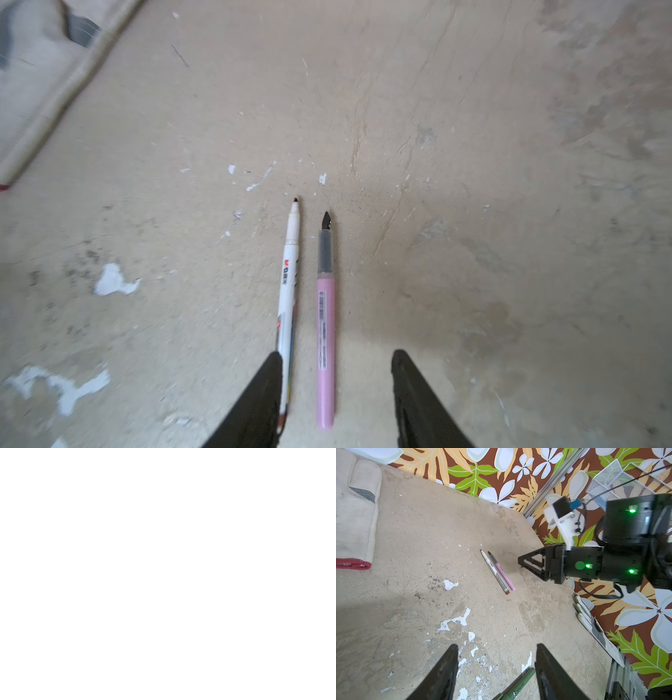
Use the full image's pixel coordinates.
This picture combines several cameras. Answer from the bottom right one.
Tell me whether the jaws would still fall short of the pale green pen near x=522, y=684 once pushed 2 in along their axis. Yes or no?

Yes

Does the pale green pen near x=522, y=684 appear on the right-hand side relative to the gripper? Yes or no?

Yes

